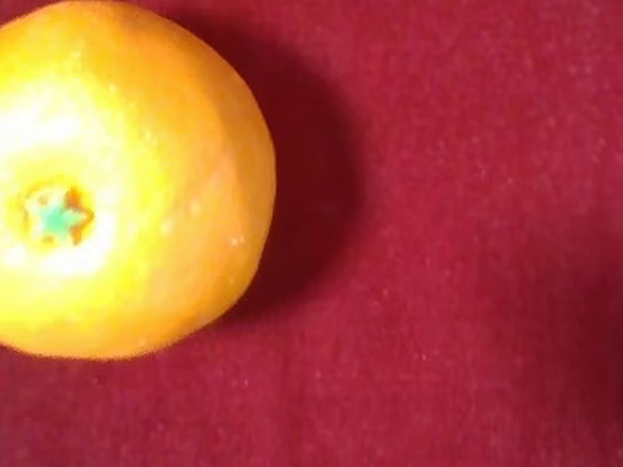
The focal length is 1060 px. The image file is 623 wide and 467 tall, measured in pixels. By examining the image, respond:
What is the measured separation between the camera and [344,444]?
0.899ft

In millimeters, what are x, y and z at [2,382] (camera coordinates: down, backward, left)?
(37, -276, 77)

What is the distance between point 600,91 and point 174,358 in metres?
0.124

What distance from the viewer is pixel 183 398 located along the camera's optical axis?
0.274 metres

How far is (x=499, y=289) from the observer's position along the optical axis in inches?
10.39

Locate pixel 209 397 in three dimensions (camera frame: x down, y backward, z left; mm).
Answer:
(41, -273, 25)

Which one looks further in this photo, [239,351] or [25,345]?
[239,351]

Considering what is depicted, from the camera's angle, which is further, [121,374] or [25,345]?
[121,374]

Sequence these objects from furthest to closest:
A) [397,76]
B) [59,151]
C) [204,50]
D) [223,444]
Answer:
[223,444], [397,76], [204,50], [59,151]

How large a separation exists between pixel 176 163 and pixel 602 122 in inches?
4.26

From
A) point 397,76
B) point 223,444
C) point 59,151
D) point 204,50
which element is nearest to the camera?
point 59,151

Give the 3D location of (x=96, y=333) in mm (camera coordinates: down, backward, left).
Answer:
(20, -218, 43)

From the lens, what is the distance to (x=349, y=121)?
0.258 metres

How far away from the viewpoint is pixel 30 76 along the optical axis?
20.8 cm

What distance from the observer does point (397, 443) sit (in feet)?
0.896

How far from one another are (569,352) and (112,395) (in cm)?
11.5

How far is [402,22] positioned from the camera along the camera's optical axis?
0.829 ft

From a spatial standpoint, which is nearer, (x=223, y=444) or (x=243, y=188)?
(x=243, y=188)

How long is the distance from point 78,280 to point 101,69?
1.61 inches

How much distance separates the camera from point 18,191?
0.681ft

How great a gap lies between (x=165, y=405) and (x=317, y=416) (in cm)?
3.8

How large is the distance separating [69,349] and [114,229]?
0.101 ft

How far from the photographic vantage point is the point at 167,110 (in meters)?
0.209
